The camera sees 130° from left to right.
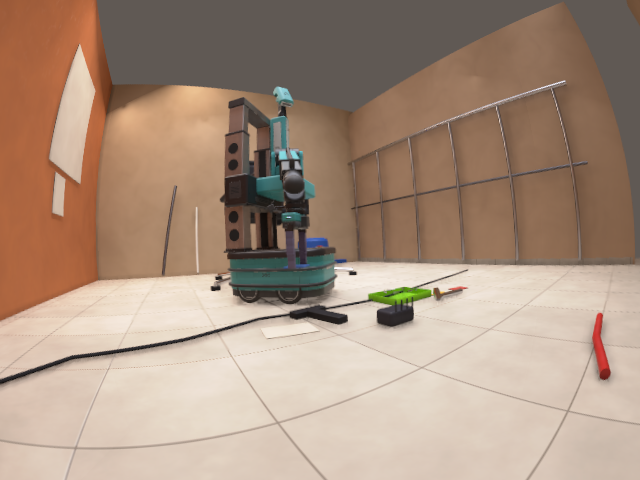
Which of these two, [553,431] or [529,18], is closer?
[553,431]

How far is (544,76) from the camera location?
64.15 inches

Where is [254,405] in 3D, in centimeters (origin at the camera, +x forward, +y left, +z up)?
(44.4, 11.9, -30.2)

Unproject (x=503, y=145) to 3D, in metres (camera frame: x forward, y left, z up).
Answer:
(2.147, -1.713, 0.882)

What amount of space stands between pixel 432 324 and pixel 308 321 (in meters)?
0.453

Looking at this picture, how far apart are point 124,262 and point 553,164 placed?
4.374 metres

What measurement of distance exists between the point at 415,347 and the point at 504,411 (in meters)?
0.358

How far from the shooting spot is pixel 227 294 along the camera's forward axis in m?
1.705

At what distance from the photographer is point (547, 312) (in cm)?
75.2

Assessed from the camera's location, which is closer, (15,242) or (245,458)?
(245,458)

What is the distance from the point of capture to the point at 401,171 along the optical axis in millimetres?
3367

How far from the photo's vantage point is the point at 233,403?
0.447 metres

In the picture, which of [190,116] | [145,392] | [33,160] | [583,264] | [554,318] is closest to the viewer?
[145,392]

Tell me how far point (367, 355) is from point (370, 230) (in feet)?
11.065

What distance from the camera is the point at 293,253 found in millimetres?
883

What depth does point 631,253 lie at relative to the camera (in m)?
1.164

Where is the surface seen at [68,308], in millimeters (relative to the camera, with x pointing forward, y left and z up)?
(1089, 1390, -379)

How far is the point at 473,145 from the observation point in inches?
96.07

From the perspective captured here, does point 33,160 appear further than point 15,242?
Yes

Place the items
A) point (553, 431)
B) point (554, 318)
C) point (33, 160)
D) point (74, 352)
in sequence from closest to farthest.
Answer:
point (553, 431), point (74, 352), point (554, 318), point (33, 160)

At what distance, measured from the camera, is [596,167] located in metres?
1.390

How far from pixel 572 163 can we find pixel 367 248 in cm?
291.1

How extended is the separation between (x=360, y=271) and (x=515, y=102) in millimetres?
2263
